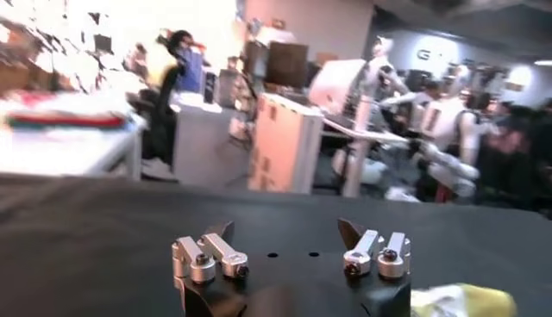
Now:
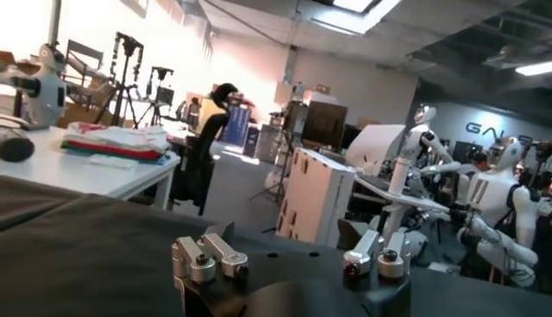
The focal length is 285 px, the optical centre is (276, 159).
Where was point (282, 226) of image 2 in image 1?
[255, 174]
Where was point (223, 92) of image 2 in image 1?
[177, 40]
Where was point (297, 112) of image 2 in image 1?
[256, 54]
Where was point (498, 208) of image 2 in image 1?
[448, 134]
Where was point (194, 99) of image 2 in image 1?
[138, 45]
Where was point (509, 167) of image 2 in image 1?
[457, 94]
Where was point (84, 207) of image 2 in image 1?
[61, 191]
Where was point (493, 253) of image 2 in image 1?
[443, 174]
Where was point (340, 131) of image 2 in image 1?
[301, 70]
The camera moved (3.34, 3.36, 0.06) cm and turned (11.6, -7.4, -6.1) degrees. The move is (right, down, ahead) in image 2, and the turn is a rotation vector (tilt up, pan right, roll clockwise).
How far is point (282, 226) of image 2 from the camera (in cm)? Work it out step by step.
Match in image 1: (255, 174)
Lens distortion: small
With the camera's turn undone = (255, 174) rotated by (-11.6, 7.4, 6.1) degrees = (287, 233)
Disparity in y = 233 − 226 = 7 px, too small to triangulate
Depth ≈ 185.9 cm
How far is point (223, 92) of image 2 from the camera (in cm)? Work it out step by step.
Match in image 1: (177, 40)
Lens distortion: small
With the camera's turn undone = (177, 40) rotated by (-11.6, 7.4, 6.1) degrees = (230, 99)
Disparity in x = 230 − 223 = 7 px, too small to triangulate
Depth ≈ 185.1 cm
